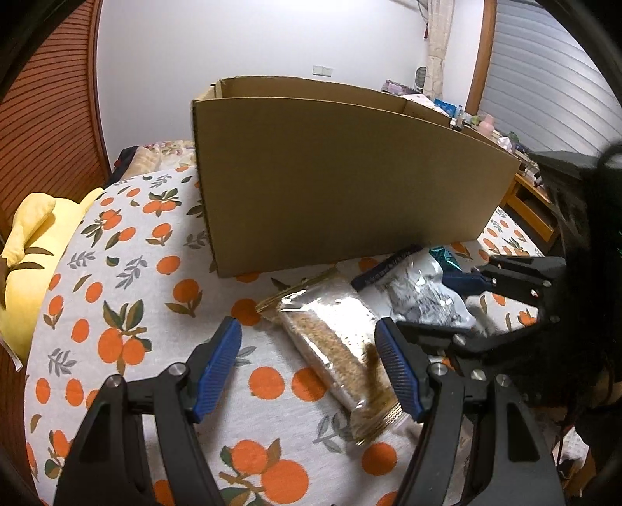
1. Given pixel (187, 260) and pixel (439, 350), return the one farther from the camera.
pixel (187, 260)
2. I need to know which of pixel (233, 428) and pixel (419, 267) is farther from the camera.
pixel (419, 267)
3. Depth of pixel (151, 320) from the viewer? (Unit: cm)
~13.3 cm
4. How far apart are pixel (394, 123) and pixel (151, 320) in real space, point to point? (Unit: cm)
~19.4 cm
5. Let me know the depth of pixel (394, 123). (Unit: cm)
~11.1 cm
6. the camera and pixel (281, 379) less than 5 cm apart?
no
